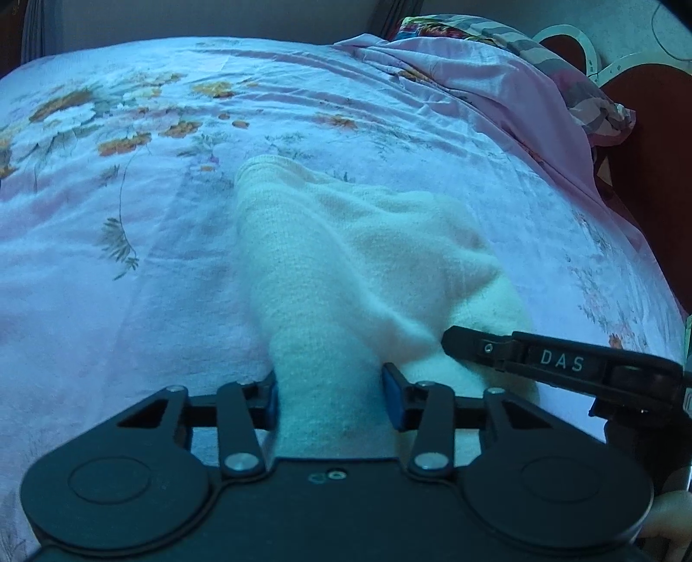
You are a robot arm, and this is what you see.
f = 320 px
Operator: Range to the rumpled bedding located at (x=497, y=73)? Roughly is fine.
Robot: Roughly 515 mm.
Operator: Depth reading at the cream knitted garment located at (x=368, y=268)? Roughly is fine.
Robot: Roughly 194 mm.
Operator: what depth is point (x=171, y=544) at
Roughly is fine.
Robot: Roughly 36 mm.
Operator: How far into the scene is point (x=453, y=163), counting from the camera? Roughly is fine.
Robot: Roughly 396 mm.
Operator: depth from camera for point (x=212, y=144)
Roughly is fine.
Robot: Roughly 282 mm.
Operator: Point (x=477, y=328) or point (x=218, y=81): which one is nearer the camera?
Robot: Point (x=477, y=328).
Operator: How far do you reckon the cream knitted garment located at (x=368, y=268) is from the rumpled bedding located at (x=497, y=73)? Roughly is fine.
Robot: Roughly 652 mm.
